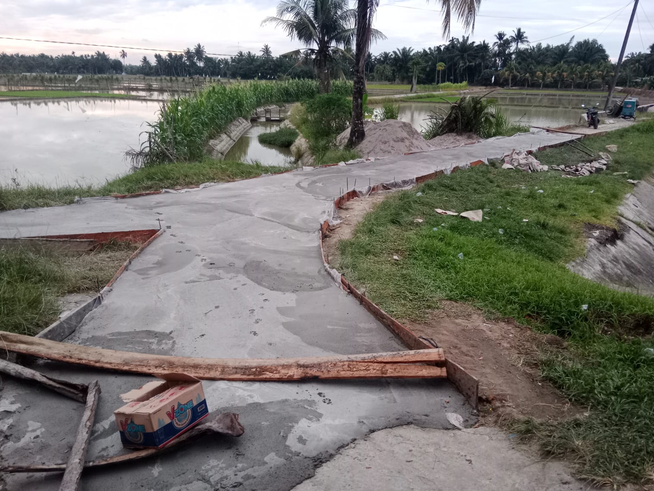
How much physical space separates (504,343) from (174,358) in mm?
2355

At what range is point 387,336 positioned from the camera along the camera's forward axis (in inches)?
126

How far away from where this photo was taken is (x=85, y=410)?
7.25 feet

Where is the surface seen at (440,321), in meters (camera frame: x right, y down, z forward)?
(0.91, 0.62, 3.54)

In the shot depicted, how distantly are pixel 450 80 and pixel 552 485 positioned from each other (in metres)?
61.1

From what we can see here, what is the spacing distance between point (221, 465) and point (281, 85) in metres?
28.4

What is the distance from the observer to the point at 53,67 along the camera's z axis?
174 ft

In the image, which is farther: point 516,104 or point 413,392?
point 516,104

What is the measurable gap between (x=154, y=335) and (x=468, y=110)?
45.5 feet

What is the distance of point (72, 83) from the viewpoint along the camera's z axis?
1420 inches

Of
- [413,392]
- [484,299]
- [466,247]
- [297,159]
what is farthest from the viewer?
[297,159]

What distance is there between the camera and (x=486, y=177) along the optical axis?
29.4 feet

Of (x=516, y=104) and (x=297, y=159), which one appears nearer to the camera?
(x=297, y=159)

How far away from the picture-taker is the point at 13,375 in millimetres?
2492

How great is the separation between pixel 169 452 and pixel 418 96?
122 feet

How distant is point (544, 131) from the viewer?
55.4ft

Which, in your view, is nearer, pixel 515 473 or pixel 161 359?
pixel 515 473

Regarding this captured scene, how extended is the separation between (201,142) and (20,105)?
15.4 meters

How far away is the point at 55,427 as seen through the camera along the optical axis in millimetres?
2182

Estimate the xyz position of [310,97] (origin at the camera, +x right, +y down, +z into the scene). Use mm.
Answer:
(-1056, -9708, 28815)

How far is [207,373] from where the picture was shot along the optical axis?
259 centimetres

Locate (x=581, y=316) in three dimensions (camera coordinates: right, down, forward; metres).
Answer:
(2.05, 0.57, 3.55)

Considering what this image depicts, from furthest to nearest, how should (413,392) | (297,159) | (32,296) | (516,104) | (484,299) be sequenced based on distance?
(516,104)
(297,159)
(484,299)
(32,296)
(413,392)
